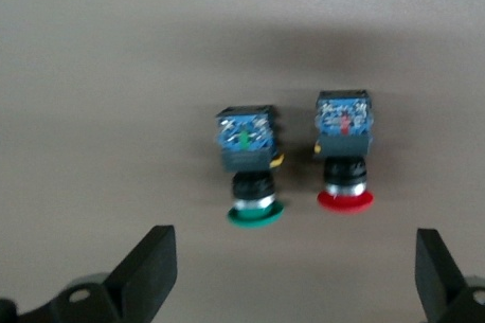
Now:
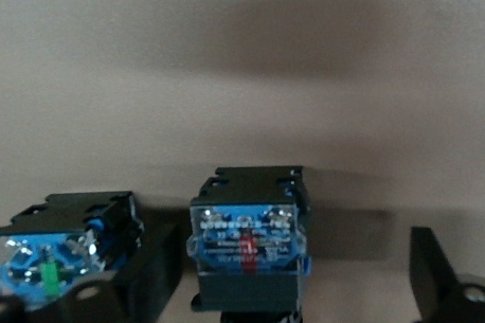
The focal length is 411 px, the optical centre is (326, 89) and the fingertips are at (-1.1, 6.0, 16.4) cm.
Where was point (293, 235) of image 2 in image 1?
[367, 113]
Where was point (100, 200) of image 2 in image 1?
[259, 106]
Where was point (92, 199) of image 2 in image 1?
[255, 106]
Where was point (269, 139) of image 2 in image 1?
[347, 77]
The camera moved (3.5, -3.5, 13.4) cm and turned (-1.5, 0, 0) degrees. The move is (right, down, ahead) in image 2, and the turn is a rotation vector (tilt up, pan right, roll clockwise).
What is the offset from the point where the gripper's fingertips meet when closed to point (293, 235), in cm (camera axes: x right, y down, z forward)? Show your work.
Match in image 1: (367, 113)
Lens distortion: small
Without the rotation = (367, 113) rotated by (1.5, 0, 0) degrees = (367, 102)
Shift in y = 102 - 235 = -133 px
Pixels from centre = 102 - 89 = 13 px
Depth = (focal length * move down - pixels from centre * move ahead) / shift = (411 * (-3.5) - 13 * 13.4) / (-133) = (-1438.5 - 174.2) / (-133) = -1612.7 / (-133) = 12.1 cm
Right of the camera = (x - centre x) * depth / focal length = (293 - 326) * 12.1 / 411 = -1.0 cm
Down from the camera = (y - centre y) * depth / focal length = (235 - 89) * 12.1 / 411 = 4.3 cm
Offset = (right, down, depth) - fingertips = (-1.0, 4.3, 12.1) - (-1.1, 6.0, 16.4) = (0.1, -1.7, -4.3) cm
Between the fingers? no
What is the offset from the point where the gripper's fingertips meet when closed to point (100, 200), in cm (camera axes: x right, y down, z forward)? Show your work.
Match in image 1: (259, 106)
Lens distortion: small
Without the rotation = (259, 106) rotated by (1.5, 0, 0) degrees = (259, 95)
Shift in x = 259 - 100 = 159 px
Pixels from centre = 259 - 326 = -67 px
Depth = (focal length * move right - pixels from centre * move ahead) / shift = (411 * 3.5 - (-67) * 13.4) / 159 = (1438.5 - (-897.8)) / 159 = 2336.3 / 159 = 14.7 cm
Right of the camera = (x - centre x) * depth / focal length = (100 - 326) * 14.7 / 411 = -8.1 cm
Down from the camera = (y - centre y) * depth / focal length = (200 - 89) * 14.7 / 411 = 4.0 cm
Offset = (right, down, depth) - fingertips = (-8.1, 4.0, 14.7) - (-1.1, 6.0, 16.4) = (-7.0, -2.0, -1.7) cm
Between the fingers? no
